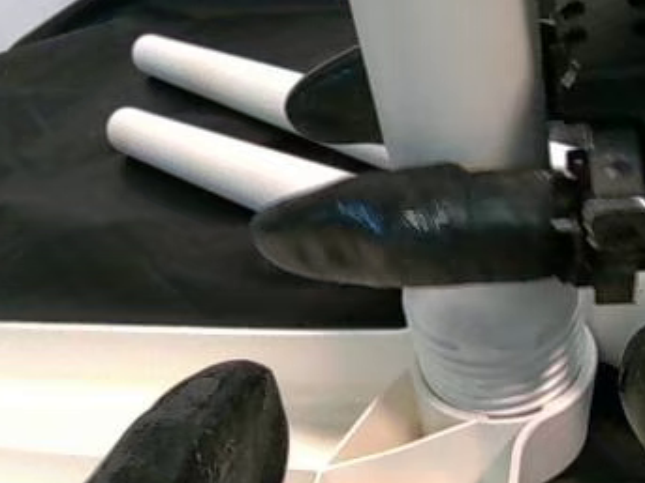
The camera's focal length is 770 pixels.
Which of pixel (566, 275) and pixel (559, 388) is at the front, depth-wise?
Pixel (566, 275)
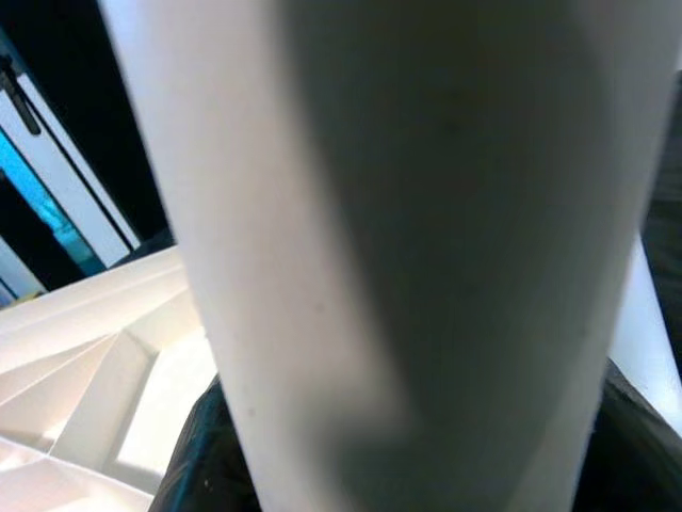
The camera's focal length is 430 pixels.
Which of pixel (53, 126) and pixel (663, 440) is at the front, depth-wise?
Pixel (663, 440)
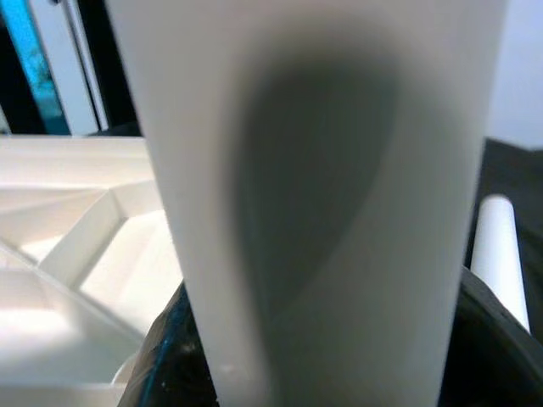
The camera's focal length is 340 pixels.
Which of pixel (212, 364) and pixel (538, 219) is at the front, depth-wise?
Pixel (212, 364)
